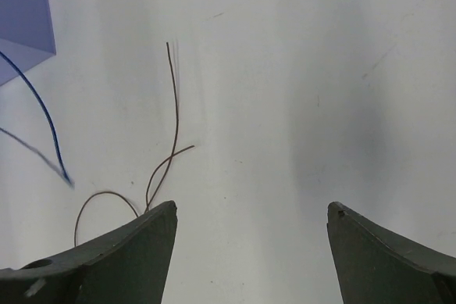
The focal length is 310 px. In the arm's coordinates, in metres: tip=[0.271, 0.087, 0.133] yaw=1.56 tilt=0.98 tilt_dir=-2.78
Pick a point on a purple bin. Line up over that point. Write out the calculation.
Purple bin: pixel (26, 33)
Where the gripper would land: (319, 193)
Gap right in the picture ~ -0.354 m
Gap up in the picture ~ 0.190 m
Picture right, in the arm's axes = (cos(yaw), sin(yaw)) = (cos(1.56), sin(1.56)) = (0.011, 1.000)
Picture up, in the arm's axes = (-sin(yaw), cos(yaw)) = (-1.000, 0.011)
Move = gap right * picture right + gap up * picture up = -0.354 * (0.011, 1.000) + 0.190 * (-1.000, 0.011) = (-0.194, -0.352) m
Target = tip + move = (0.271, 0.087) + (-0.194, -0.352) = (0.077, -0.265) m
Length of the move = sqrt((-0.194)**2 + (-0.352)**2) = 0.402 m
Already lined up (within 0.02 m)? 0.402 >= 0.02, so no
